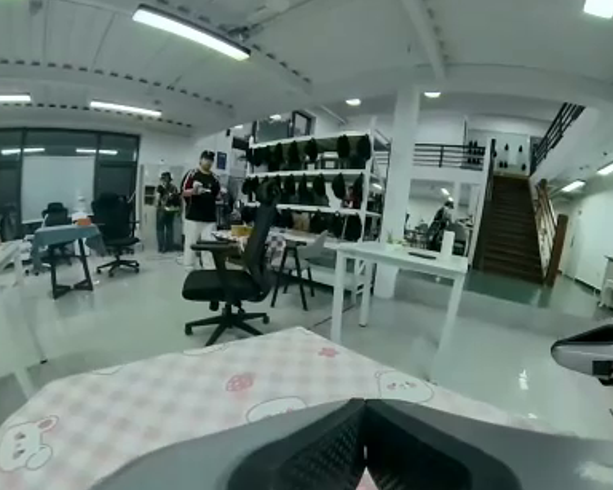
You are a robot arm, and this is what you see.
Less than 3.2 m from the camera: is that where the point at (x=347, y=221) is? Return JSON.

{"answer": true}

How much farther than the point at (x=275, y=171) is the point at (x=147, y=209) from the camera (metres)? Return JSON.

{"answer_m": 1.68}

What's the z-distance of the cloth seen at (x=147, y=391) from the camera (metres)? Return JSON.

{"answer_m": 0.26}

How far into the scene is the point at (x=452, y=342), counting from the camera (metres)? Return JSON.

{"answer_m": 1.67}

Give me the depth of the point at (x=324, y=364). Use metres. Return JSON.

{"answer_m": 0.34}

